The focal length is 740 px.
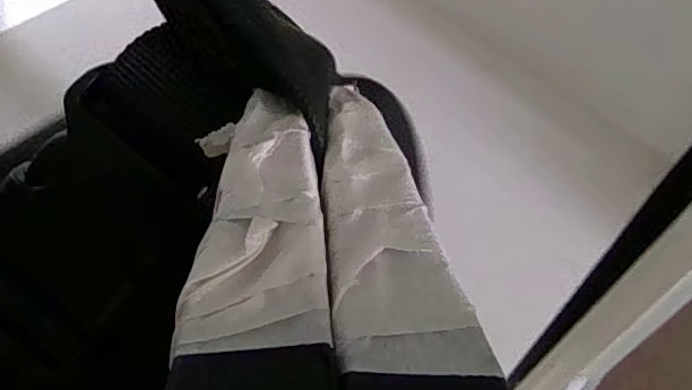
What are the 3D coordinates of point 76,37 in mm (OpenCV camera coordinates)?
(-223, -129, 580)

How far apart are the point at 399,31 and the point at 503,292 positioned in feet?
1.005

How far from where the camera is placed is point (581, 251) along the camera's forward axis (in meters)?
0.600

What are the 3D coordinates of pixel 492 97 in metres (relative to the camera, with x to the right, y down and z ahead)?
(0.130, -0.090, 0.701)

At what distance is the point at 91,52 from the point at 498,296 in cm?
36.4

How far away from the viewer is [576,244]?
1.975ft

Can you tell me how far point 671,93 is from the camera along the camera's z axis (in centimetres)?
59.6

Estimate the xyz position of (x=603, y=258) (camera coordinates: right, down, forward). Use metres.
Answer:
(0.190, 0.046, 0.601)

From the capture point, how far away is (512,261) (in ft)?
1.908

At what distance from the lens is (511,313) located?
550 millimetres

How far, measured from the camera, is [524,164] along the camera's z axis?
65.2 centimetres

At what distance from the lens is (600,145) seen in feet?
2.198

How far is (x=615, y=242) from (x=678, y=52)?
0.151 m

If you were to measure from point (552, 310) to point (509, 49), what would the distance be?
242mm

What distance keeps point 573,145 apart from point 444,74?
0.429ft

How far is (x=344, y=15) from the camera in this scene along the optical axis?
758 millimetres

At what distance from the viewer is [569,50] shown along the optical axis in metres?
0.636
